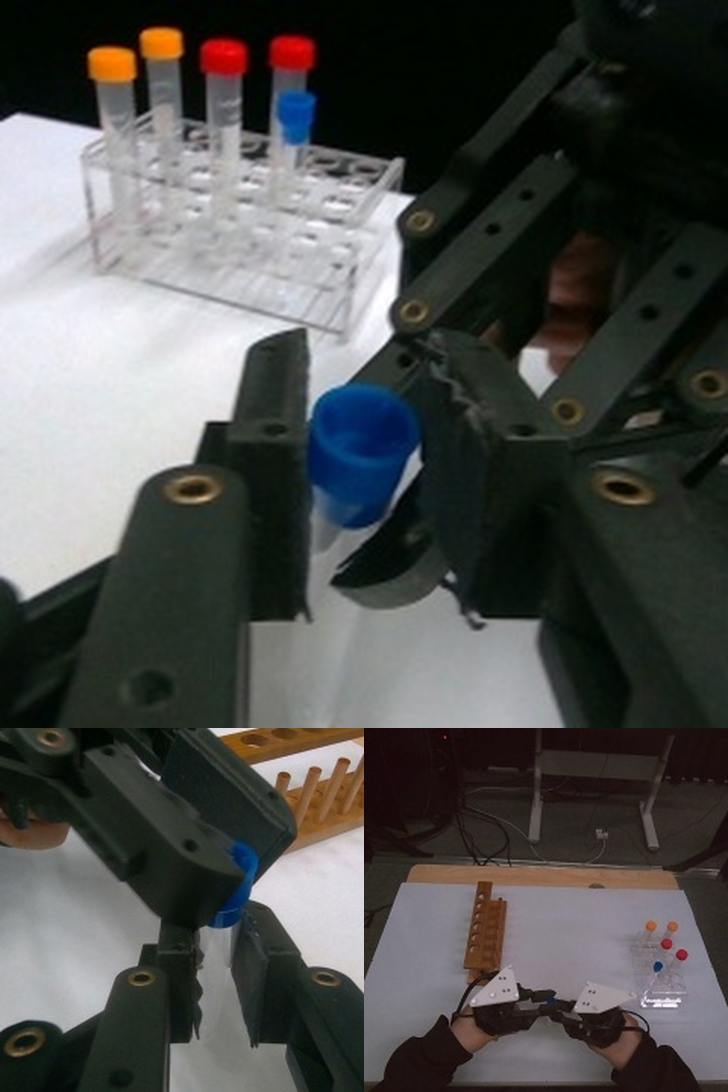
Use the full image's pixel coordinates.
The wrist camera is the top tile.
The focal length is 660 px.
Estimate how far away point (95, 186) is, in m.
0.469
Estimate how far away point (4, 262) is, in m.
0.383
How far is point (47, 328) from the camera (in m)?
0.339
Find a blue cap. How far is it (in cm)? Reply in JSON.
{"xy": [359, 453], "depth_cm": 10.7}
